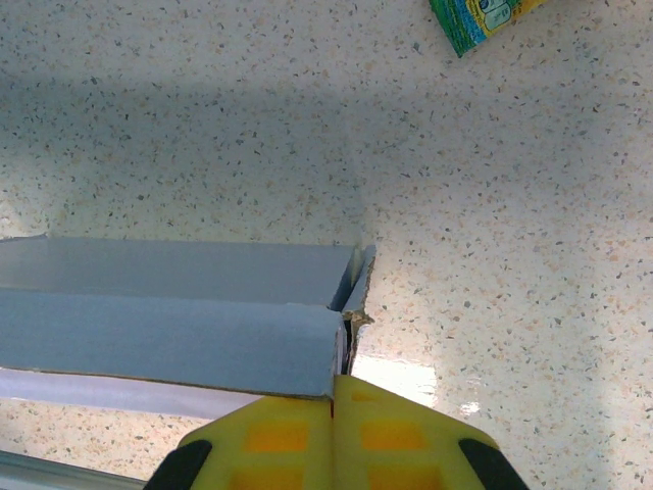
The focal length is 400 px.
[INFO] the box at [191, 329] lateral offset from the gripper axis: 33 mm to the left
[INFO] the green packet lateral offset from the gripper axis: 64 mm to the right
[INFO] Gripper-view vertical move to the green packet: up
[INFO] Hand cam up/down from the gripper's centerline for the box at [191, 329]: up
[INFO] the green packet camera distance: 187 mm
